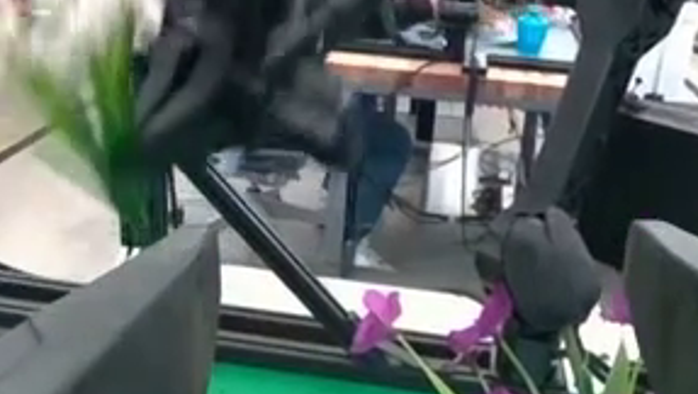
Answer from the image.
### Looking at this photo, what's the depth of point (x=176, y=117), in mm? Leave out the unit.
417

### In three-dimensional space, how far apart are point (x=653, y=290) and point (x=224, y=324), in mm? Leave out the unit.
737

### depth of point (x=224, y=324)
Give it in mm. Leave out the unit.
810

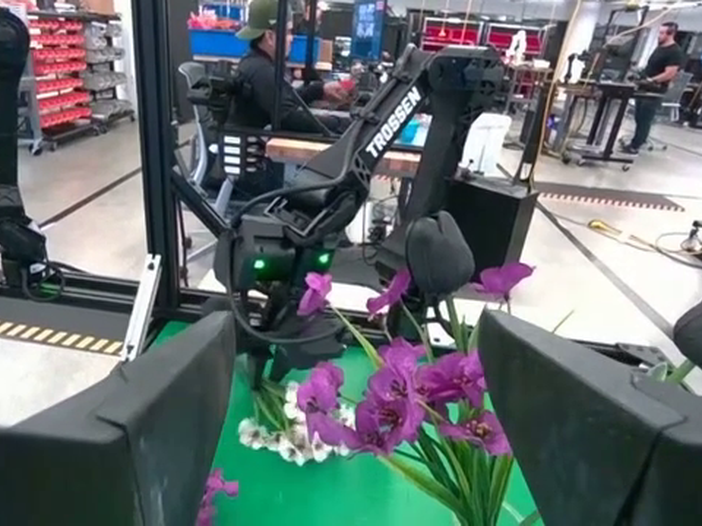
### Looking at this photo, what's the depth of point (x=281, y=219), in mm? Leave out the unit.
481

### In three-dimensional space, how far apart are point (x=281, y=219) and point (x=433, y=189), in mm? Leave out the unit.
219

### depth of point (x=332, y=164)
Give it in mm. Leave out the unit.
506

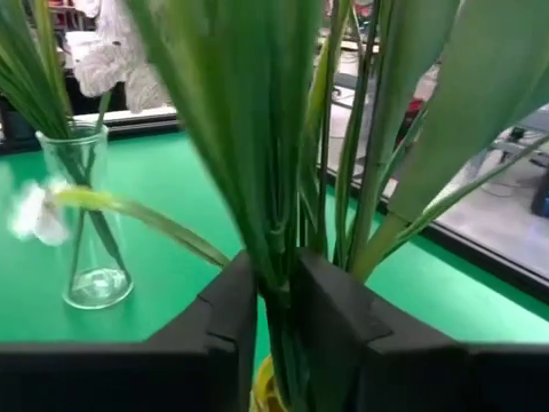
### Looking at this photo, what's the depth of point (x=380, y=304), in mm? Leave out the unit.
71

### In three-dimensional space, how far apart are point (x=249, y=119) and point (x=149, y=251), in mm? Leave out the unit.
326

### depth of point (x=149, y=251)
Give it in mm. Leave out the unit.
374

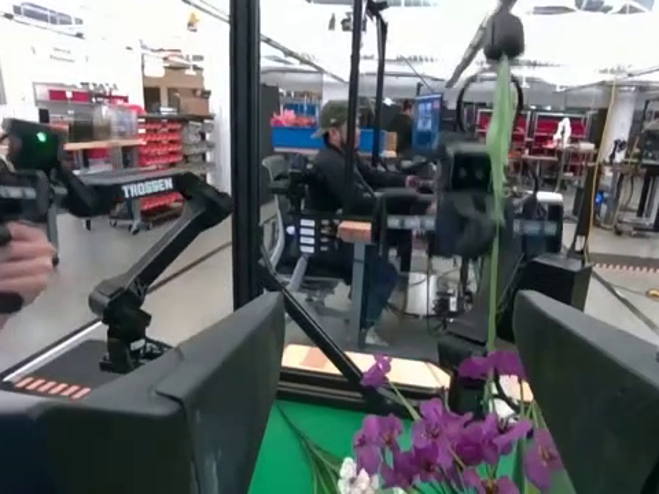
### Looking at this photo, what's the depth of point (x=304, y=187), in mm? Leave out the unit.
2245

### In three-dimensional space, how far apart are point (x=181, y=364) and point (x=190, y=327), in mm? Leave out the unit.
3035

### depth of point (x=599, y=314)
Give it in mm. Leave out the unit.
3064

